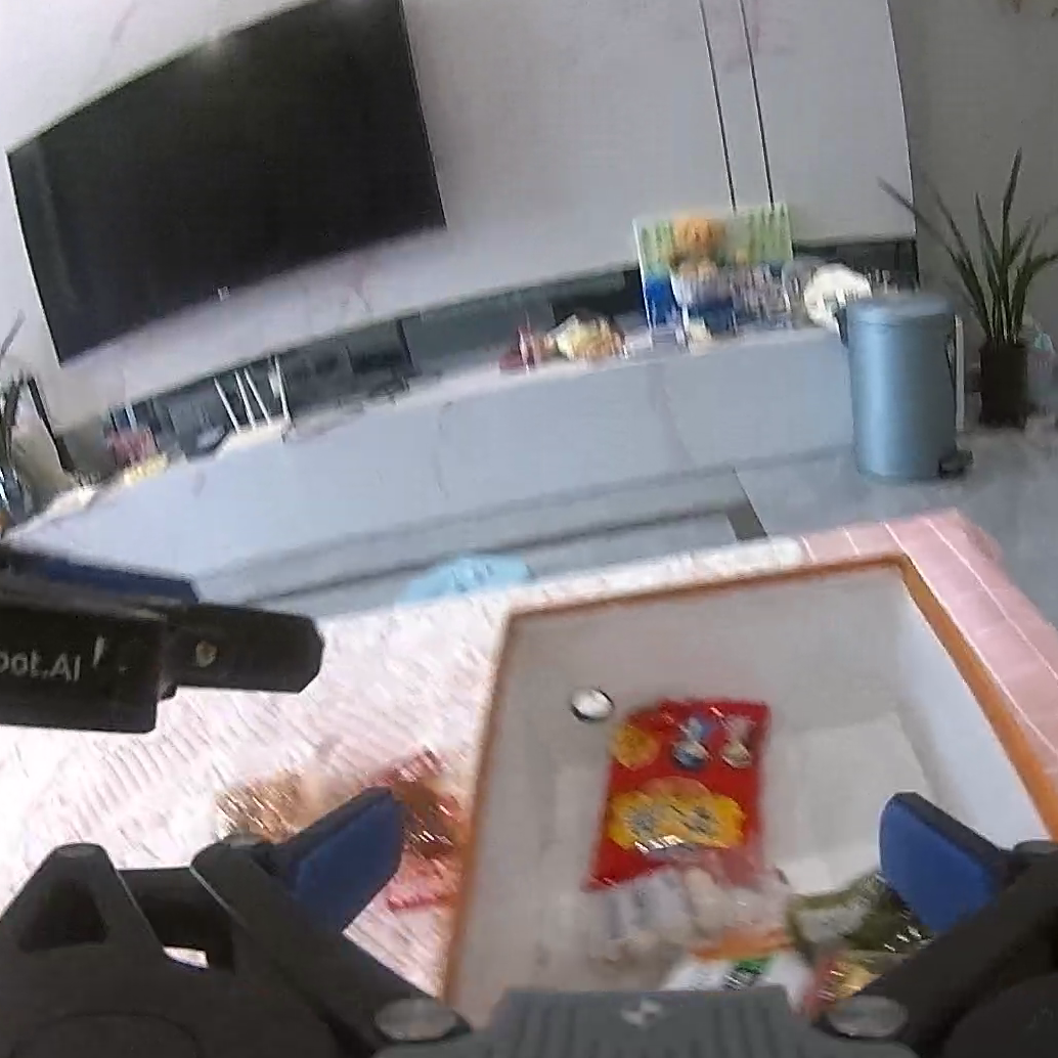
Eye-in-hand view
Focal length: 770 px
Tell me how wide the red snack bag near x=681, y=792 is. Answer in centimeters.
8.0 cm, roughly.
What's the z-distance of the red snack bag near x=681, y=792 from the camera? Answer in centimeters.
Depth: 39.4 cm.
